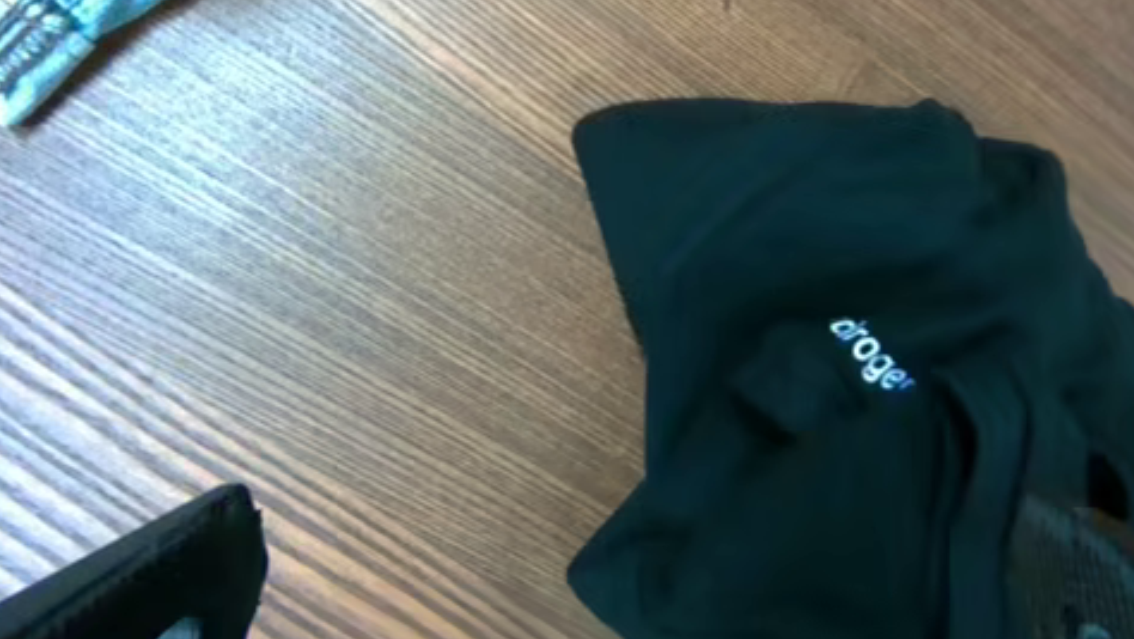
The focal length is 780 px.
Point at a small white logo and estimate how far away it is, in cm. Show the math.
Pixel: (879, 372)
Edges: (840, 322), (895, 388)
Size in the image = sqrt((895 - 840)^2 + (388 - 322)^2) = 86 px
Physical size ≈ 2.5 cm
Distance = focal length * physical size / size in the image = 780 * 2.5 / 86 = 22.7 cm
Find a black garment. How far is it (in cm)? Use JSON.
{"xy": [795, 556], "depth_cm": 22.3}
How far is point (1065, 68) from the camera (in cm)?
30.6
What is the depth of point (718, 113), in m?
0.248
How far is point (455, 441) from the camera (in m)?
0.239
